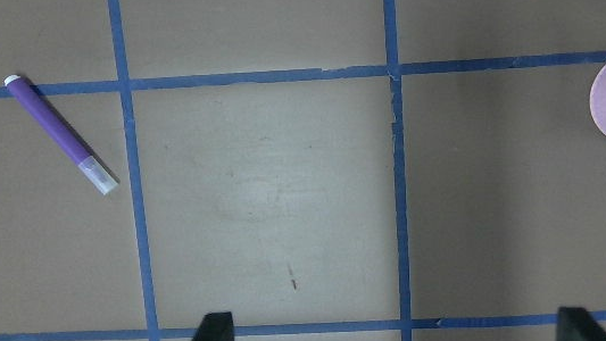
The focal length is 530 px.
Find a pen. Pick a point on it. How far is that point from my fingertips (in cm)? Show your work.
Where the fingertips would meet: pixel (391, 320), depth: about 16.0 cm
Pen: pixel (18, 86), depth: about 46.6 cm
Forward = object depth - fingertip depth = 46.6 - 16.0 = 30.6 cm
Right of the fingertips: about -30.7 cm
Down from the fingertips: about -9.7 cm
Straight-line distance = sqrt(forward^2 + right^2 + down^2) = sqrt(30.6^2 + (-30.7)^2 + (-9.7)^2) = 44.4 cm
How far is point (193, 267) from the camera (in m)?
0.497
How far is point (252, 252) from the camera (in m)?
0.493
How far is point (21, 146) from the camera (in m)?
0.485
